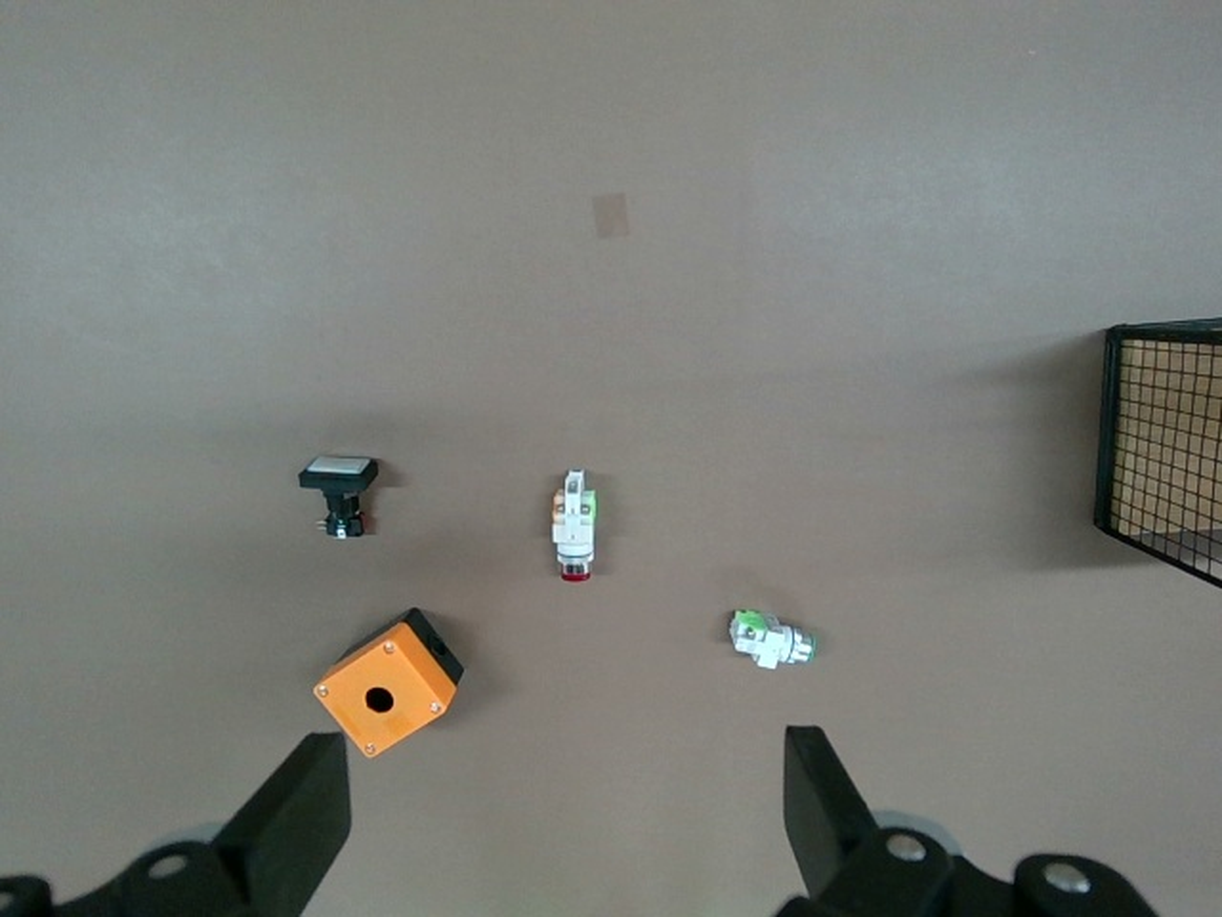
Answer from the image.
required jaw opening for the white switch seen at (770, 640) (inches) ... 1.5
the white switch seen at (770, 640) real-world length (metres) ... 0.068
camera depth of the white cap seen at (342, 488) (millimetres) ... 552
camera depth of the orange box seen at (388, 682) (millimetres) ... 548
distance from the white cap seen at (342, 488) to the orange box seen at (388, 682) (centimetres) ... 14.9
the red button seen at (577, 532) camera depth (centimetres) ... 55.0
